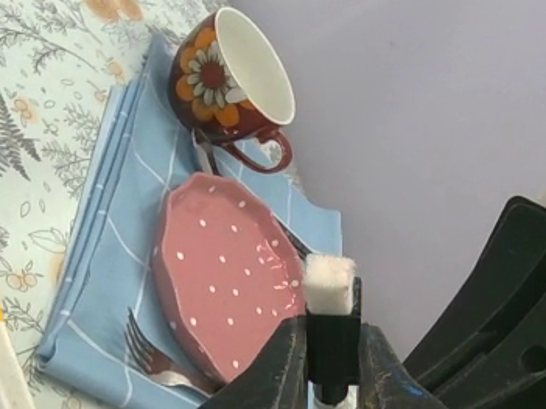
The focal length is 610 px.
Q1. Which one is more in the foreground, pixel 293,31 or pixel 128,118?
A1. pixel 128,118

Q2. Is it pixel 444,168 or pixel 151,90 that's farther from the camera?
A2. pixel 444,168

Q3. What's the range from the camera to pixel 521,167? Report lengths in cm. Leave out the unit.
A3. 65.6

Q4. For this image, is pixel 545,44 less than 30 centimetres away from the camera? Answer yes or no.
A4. no

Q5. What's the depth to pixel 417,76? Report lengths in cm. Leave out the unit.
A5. 71.1

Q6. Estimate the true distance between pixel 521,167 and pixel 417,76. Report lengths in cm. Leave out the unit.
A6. 15.9

